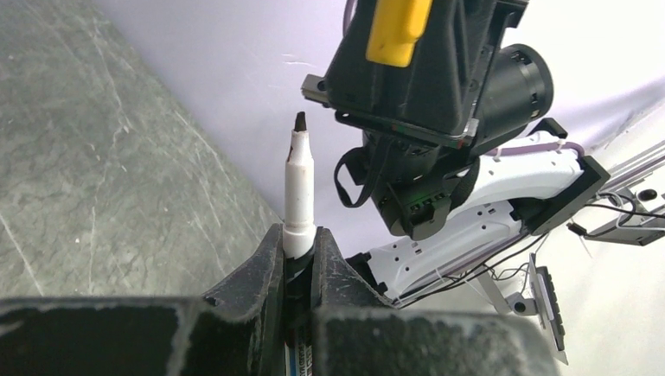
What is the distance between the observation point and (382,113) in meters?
0.15

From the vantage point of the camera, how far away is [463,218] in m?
0.48

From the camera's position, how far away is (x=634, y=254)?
1109 mm

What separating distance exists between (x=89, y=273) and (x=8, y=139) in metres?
0.14

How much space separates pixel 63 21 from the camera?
0.49 meters

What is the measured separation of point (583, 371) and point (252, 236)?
1307 mm

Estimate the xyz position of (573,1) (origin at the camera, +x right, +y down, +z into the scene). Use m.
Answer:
(0.450, -0.349, 0.706)

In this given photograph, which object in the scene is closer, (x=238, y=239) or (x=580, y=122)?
(x=238, y=239)

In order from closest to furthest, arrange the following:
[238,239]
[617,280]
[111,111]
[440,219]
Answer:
1. [440,219]
2. [111,111]
3. [238,239]
4. [617,280]

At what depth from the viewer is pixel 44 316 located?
0.106 feet

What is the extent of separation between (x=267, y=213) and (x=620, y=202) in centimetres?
68.3

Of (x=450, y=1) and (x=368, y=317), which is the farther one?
(x=450, y=1)

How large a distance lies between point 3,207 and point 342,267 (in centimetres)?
31.7

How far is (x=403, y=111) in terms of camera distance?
14.7 cm

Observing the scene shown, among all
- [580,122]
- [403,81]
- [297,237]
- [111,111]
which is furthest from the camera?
[580,122]

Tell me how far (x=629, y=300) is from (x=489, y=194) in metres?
1.18

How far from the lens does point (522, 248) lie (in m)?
0.87

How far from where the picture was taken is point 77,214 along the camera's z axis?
33.6 centimetres

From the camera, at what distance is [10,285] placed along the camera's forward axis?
9.96 inches

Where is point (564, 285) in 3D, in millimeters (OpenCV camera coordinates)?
(701, 296, 1141)

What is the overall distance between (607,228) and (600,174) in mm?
429

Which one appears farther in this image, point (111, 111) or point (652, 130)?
point (652, 130)

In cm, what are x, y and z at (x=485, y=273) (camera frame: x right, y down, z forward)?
(36.0, 20.1, 88.6)
